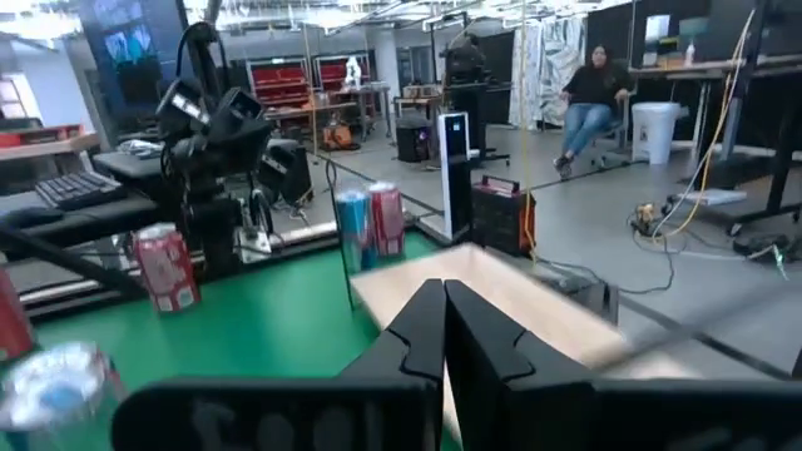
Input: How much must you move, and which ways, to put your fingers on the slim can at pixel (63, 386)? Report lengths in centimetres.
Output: The slim can at pixel (63, 386) is 22.6 centimeters to the left, 12.6 centimeters down and 10.5 centimeters forward.
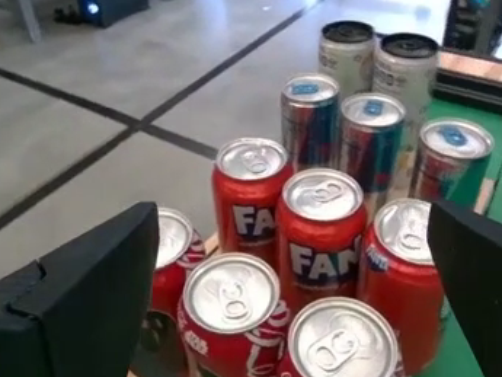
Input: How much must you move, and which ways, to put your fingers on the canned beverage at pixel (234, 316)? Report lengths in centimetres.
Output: The canned beverage at pixel (234, 316) is 1.9 centimeters to the left, 11.6 centimeters down and 10.5 centimeters forward.
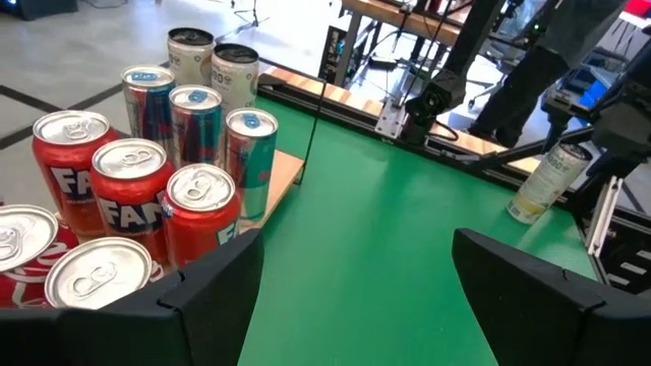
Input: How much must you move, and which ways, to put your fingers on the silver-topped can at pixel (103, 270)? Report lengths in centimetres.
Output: The silver-topped can at pixel (103, 270) is 14.8 centimeters to the left, 6.1 centimeters down and 7.2 centimeters forward.
